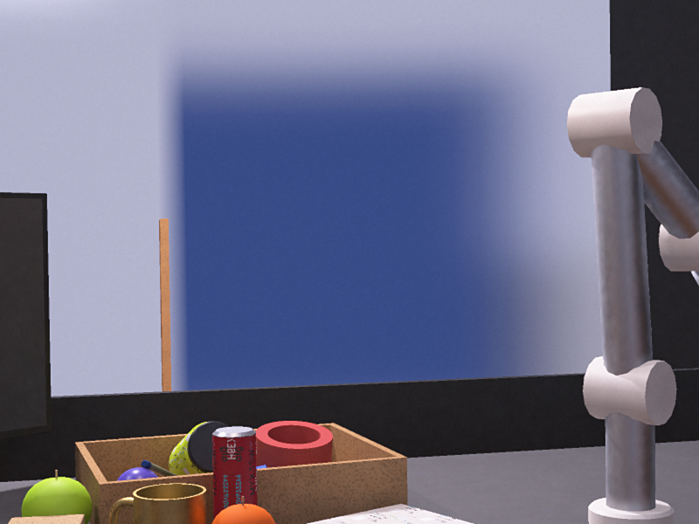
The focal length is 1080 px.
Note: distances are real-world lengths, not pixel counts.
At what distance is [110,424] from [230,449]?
573 mm

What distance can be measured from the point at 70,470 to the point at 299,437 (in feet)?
1.485

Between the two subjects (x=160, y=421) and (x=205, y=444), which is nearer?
(x=205, y=444)

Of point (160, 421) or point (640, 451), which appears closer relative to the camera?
point (640, 451)

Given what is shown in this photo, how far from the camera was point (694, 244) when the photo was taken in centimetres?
129.7

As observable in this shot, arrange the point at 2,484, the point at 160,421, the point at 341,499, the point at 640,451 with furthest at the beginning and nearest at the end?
1. the point at 160,421
2. the point at 2,484
3. the point at 341,499
4. the point at 640,451

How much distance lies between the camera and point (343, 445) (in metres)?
1.643

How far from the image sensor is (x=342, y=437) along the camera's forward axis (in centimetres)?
164.9

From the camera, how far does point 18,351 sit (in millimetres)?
1649

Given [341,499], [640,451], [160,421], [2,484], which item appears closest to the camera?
[640,451]

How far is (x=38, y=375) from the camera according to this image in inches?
65.80

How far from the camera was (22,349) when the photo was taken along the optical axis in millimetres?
1653

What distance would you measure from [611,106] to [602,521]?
491mm

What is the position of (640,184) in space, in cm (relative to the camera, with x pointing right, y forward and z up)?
(34.4, 127.9, 9.1)

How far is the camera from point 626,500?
1294 mm

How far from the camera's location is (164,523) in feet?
3.830

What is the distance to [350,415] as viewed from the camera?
1897mm

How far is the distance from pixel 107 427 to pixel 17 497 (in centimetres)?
26.2

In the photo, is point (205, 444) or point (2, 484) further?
point (2, 484)

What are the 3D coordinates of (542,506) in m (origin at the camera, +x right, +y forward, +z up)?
(0.260, 1.462, -0.331)

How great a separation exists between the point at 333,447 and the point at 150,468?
0.343 metres

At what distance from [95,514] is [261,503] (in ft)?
0.676

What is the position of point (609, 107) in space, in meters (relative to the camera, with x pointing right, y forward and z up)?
(0.302, 1.256, 0.179)
